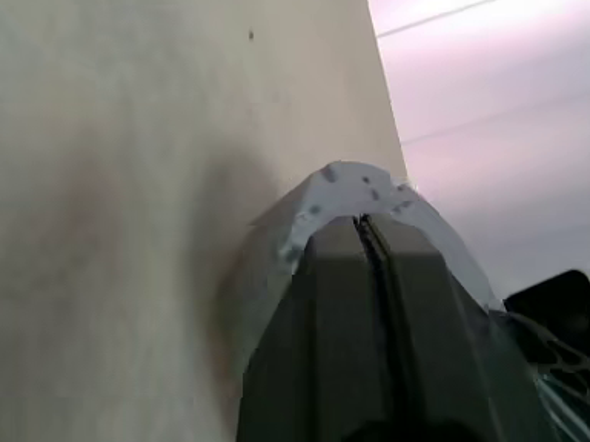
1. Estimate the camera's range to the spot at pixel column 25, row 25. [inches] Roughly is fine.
approximately 5 in
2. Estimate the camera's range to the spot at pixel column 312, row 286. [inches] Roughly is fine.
approximately 3 in
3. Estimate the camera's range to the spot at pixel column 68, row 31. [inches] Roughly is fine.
approximately 5 in
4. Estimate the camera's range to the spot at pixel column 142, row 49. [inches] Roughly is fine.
approximately 7 in
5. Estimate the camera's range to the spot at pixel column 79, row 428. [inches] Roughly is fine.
approximately 4 in
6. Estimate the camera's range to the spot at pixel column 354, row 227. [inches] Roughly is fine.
approximately 4 in
